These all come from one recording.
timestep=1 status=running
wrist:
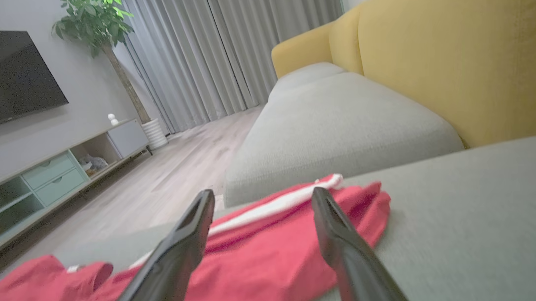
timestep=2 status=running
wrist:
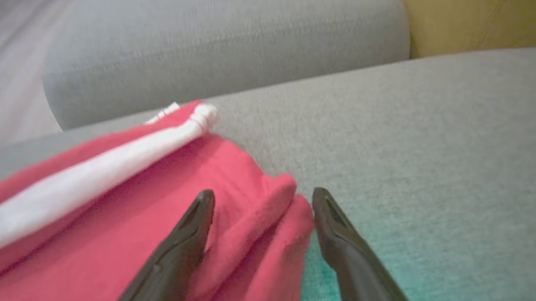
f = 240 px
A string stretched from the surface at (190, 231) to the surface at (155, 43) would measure 32 cm.
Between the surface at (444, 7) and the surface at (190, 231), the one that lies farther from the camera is the surface at (444, 7).
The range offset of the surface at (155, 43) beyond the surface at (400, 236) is 22 cm.
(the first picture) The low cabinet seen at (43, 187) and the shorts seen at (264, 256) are 226 cm apart.
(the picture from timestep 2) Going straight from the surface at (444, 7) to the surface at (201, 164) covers 39 cm.
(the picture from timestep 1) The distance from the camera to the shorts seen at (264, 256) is 21 cm.
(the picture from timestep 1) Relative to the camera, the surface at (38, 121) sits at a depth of 211 cm.
